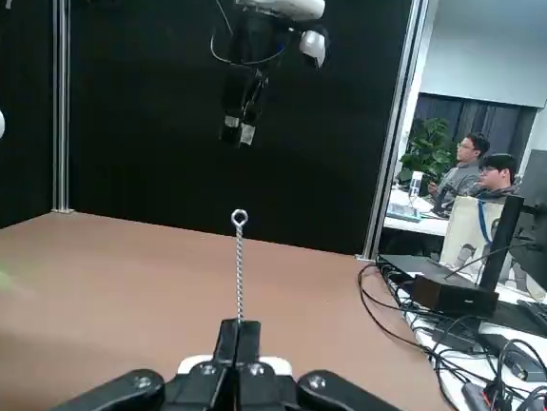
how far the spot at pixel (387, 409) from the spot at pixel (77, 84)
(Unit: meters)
1.49 m
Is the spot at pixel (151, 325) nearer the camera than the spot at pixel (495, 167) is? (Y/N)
Y
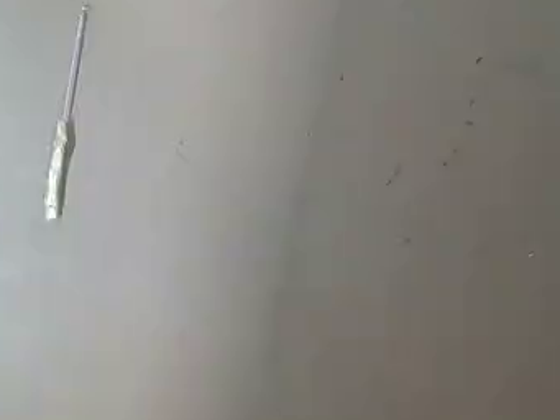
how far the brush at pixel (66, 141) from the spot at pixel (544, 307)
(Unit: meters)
0.47 m
